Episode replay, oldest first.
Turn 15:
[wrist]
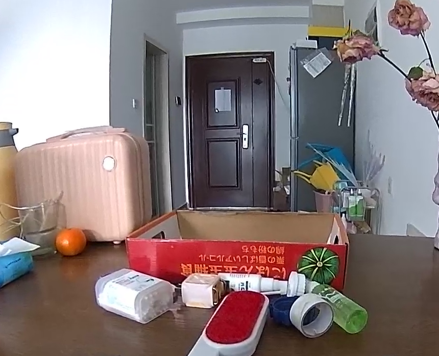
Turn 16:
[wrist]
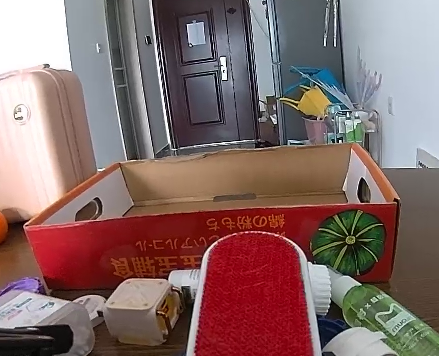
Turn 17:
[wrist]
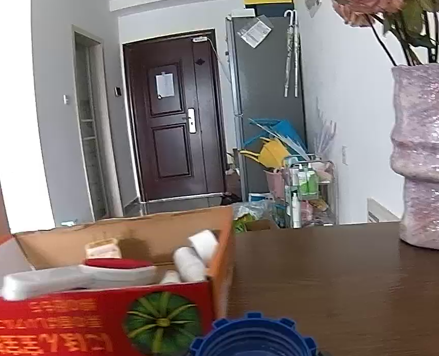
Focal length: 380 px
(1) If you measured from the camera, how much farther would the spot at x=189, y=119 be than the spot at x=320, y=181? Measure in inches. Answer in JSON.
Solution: {"answer_in": 115.2}
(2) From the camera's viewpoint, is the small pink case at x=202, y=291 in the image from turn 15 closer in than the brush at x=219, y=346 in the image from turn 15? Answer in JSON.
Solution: {"answer": false}
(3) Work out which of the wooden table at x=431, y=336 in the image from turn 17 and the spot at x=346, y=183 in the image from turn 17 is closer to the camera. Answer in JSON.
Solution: {"answer": "wooden table at x=431, y=336 in the image from turn 17"}
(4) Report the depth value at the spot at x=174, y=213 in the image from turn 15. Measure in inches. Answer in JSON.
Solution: {"answer_in": 30.8}
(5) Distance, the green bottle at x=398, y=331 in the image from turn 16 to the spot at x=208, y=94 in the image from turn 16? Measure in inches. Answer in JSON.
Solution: {"answer_in": 191.3}
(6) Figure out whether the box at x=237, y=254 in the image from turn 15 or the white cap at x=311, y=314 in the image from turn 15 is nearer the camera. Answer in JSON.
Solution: {"answer": "white cap"}
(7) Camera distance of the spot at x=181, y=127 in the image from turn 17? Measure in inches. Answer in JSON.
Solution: {"answer_in": 193.9}
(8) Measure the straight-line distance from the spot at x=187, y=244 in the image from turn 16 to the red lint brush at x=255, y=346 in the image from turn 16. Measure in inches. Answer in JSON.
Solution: {"answer_in": 7.3}
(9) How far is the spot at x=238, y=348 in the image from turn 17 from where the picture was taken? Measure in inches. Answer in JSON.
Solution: {"answer_in": 5.5}
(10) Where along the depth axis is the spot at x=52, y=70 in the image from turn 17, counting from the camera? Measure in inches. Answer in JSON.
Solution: {"answer_in": 117.0}
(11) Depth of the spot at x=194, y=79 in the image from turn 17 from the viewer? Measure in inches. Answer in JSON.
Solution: {"answer_in": 190.1}
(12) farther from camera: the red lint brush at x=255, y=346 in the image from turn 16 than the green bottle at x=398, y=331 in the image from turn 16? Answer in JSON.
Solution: {"answer": false}
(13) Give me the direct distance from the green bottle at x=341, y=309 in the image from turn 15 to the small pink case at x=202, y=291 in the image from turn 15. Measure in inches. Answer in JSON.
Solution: {"answer_in": 7.2}
